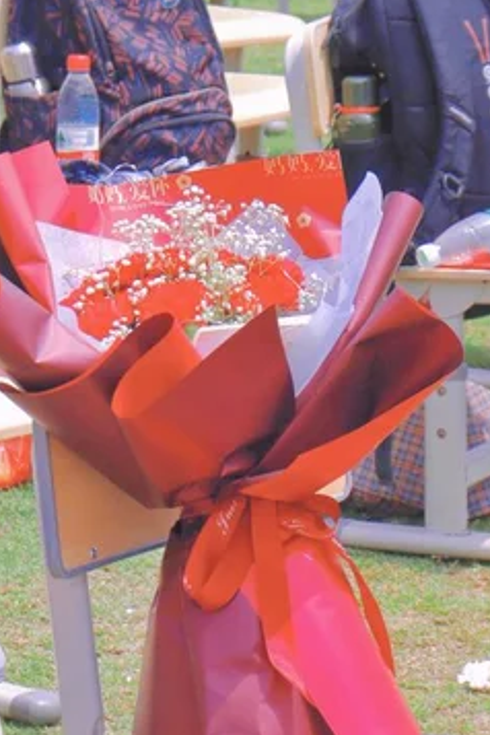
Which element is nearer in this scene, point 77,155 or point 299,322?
point 299,322

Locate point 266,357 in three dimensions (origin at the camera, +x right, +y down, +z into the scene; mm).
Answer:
(19, -9, 4107)

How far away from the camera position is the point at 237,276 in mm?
4568

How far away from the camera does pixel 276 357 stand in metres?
4.12

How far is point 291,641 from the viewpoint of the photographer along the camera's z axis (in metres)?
4.28

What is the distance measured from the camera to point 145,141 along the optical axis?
10.2m

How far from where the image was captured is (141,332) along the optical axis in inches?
160

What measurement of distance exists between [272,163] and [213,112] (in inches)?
230

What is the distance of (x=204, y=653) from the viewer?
4290 millimetres

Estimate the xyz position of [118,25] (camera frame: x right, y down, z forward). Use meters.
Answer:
(-0.28, -0.76, 10.31)

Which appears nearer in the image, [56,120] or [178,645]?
[178,645]

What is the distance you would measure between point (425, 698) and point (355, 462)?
3.08 metres

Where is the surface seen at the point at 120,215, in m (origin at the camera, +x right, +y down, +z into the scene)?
(-0.13, -0.15, 4.69)

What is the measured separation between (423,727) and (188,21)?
3868 millimetres

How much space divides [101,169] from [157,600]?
4442 mm

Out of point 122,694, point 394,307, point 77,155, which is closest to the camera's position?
point 394,307

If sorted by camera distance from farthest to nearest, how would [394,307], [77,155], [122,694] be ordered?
[77,155] → [122,694] → [394,307]

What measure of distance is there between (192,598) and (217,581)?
0.03 metres

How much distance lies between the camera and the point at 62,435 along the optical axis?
4.38 metres

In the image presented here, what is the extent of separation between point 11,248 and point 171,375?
1.45 ft

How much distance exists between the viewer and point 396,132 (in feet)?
27.8

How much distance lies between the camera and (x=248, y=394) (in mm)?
4176
